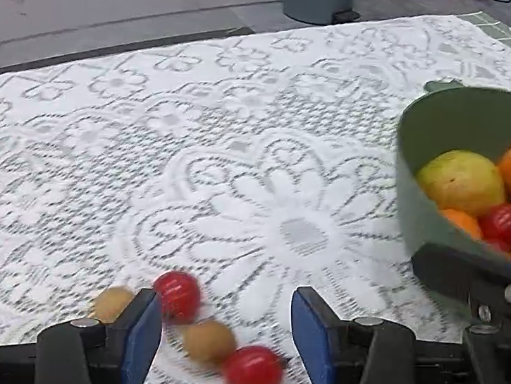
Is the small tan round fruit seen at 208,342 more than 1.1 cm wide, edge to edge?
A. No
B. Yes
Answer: B
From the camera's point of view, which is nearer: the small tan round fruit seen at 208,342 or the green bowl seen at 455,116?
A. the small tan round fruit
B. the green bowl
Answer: A
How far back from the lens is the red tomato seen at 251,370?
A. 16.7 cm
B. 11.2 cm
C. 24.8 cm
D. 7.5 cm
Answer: C
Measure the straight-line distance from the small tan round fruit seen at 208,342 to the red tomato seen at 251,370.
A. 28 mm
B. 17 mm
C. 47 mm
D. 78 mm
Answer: A
